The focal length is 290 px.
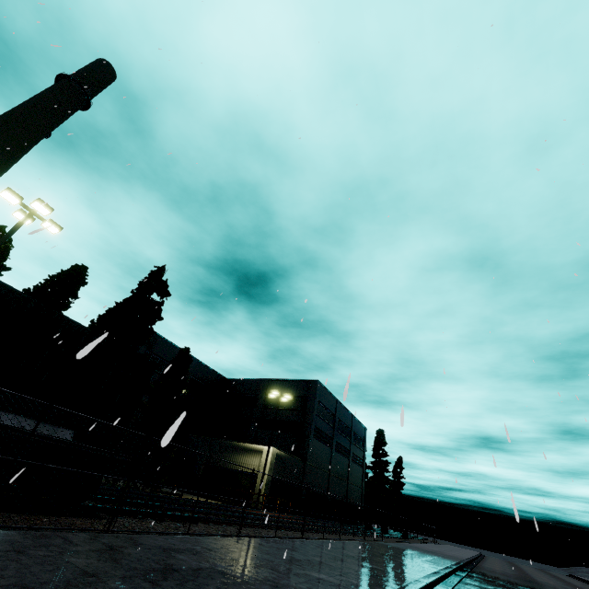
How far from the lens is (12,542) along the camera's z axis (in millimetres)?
4531

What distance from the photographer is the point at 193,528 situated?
952 centimetres

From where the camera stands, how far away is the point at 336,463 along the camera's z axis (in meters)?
42.8

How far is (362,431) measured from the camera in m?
55.2

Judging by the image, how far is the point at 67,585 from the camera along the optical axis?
11.5ft

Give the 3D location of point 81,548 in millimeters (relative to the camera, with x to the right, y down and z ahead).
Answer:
(-3595, 4293, 4969)

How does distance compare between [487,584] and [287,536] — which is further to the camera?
[487,584]

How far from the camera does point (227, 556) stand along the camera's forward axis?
680cm

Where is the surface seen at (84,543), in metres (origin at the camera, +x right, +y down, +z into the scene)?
(-3.79, 4.48, 5.30)

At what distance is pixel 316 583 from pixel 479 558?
4605 centimetres

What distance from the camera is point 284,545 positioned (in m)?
10.3

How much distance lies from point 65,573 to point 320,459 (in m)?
39.4

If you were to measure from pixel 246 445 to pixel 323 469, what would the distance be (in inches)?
537

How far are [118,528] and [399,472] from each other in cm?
8842

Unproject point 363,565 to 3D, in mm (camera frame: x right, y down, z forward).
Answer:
(2281, 9016, 9797)

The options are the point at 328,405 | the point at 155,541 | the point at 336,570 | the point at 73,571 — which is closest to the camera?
the point at 73,571

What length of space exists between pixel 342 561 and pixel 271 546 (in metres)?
2.42

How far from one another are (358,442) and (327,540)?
41859mm

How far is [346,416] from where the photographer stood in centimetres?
4875

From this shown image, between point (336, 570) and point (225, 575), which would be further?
point (336, 570)

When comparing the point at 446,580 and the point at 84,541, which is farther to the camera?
the point at 446,580

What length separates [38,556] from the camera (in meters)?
4.21

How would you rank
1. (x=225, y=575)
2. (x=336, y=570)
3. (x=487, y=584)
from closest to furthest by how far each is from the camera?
(x=225, y=575) → (x=336, y=570) → (x=487, y=584)
